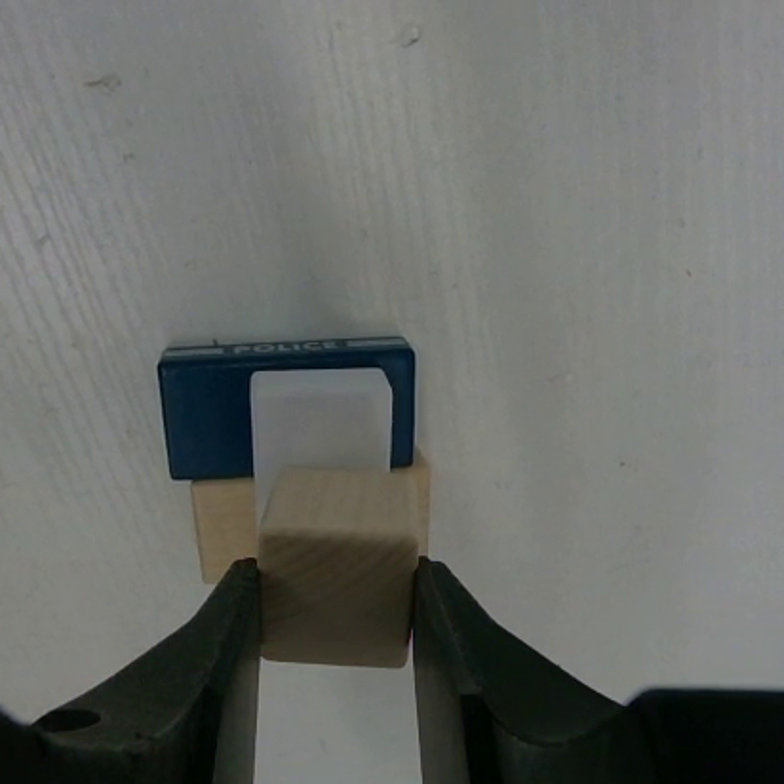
Distance-wise, which is closer to the fingertips: the tan cube at (339, 528) or the blue block?
the tan cube
